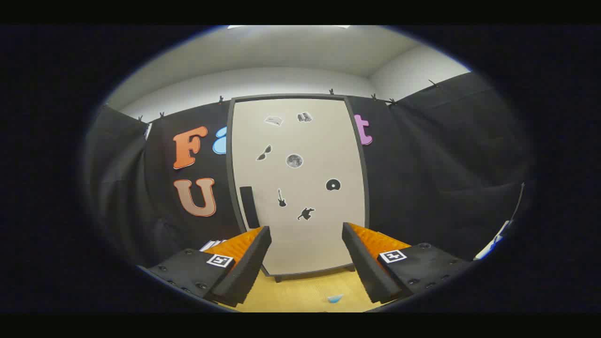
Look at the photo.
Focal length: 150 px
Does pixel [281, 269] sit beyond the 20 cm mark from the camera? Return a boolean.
True
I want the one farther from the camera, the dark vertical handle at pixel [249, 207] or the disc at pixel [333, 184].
The disc
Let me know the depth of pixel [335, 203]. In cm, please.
46 cm
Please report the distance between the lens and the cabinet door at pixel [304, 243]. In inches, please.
17 in
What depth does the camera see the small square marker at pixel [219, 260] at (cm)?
7 cm
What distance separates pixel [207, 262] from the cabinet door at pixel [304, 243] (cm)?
42 cm
